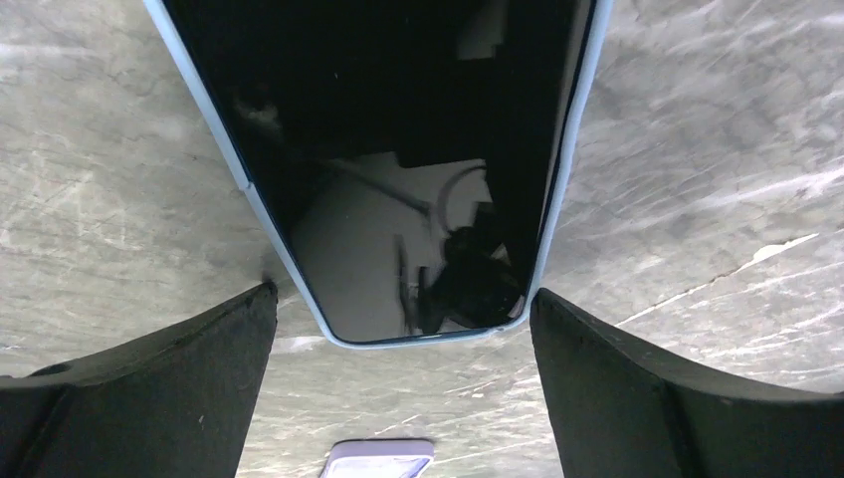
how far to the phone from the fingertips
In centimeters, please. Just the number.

7.4

